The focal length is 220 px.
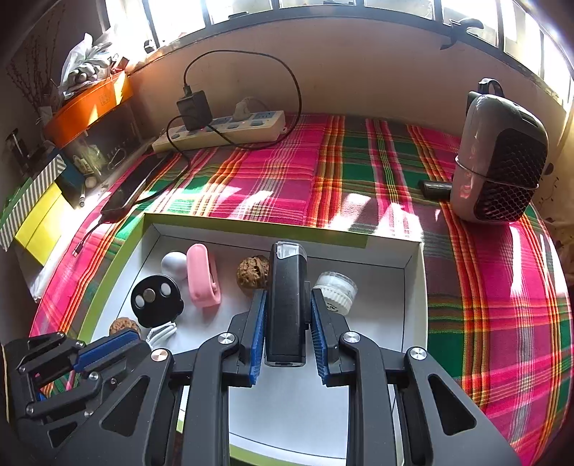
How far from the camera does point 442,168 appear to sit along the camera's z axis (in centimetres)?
23.1

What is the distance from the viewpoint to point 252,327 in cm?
8.6

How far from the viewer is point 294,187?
231mm

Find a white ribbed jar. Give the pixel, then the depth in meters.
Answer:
(338, 288), 0.125 meters

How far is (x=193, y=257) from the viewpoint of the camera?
155mm

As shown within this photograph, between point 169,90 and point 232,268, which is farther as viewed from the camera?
point 169,90

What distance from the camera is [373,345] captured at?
7.2 centimetres

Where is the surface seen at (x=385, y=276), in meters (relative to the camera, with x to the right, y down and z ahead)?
(0.075, 0.027, 0.152)

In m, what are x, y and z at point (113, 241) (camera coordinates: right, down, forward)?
(-0.225, 0.001, 0.225)

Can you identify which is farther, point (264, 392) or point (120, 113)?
point (120, 113)

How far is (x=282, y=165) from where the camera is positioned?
0.257m

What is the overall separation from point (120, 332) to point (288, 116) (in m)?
0.401

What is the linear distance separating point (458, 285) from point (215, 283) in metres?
0.196

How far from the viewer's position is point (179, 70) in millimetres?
324

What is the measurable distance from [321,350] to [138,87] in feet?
2.028

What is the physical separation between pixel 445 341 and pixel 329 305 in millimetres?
94

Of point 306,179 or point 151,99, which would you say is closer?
point 306,179

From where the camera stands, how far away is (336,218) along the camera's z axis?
0.195 m
